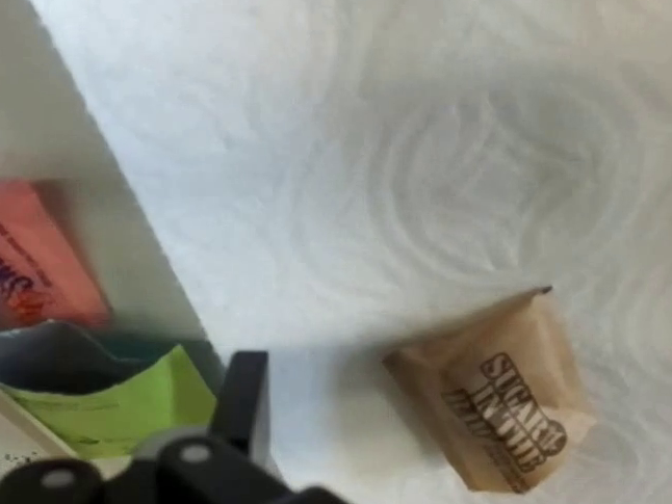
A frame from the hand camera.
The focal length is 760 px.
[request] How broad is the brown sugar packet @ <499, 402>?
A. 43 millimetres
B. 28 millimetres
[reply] A
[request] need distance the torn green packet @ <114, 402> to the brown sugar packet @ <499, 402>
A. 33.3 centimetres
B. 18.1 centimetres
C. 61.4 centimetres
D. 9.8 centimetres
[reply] D
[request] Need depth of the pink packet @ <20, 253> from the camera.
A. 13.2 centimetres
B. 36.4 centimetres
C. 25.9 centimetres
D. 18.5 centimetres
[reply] D
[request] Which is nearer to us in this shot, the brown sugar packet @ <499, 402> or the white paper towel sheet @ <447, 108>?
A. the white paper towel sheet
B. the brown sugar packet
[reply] A
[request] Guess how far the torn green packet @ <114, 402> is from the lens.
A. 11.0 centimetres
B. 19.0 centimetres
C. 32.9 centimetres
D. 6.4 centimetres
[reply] B
